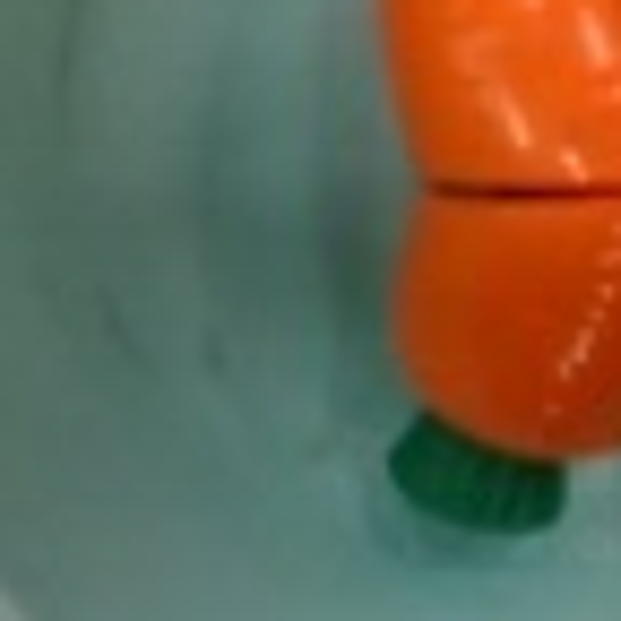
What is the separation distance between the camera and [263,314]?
6.14 inches

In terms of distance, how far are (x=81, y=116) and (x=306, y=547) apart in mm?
55

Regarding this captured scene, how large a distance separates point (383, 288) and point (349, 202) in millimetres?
11

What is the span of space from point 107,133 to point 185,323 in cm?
2.4

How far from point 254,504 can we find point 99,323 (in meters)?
0.028

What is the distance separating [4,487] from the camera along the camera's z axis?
12.4 centimetres

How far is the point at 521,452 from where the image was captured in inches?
5.33

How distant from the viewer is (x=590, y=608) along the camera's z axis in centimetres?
15.1

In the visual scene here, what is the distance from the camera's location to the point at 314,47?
148 mm

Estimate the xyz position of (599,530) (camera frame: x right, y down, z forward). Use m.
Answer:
(0.036, 0.027, 0.159)

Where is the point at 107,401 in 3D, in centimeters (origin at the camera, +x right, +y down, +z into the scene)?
(-2.2, 1.0, 14.3)

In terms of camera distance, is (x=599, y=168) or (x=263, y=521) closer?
(x=599, y=168)

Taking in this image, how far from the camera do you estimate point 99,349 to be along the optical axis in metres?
0.144

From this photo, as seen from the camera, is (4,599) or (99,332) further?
(99,332)

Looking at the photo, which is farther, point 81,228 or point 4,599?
point 81,228

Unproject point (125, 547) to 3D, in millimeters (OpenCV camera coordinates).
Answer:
(-19, 24, 135)

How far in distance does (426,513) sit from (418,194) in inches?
1.41

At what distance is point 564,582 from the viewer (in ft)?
0.509

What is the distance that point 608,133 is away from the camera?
122 mm

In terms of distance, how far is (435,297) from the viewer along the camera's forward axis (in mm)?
133
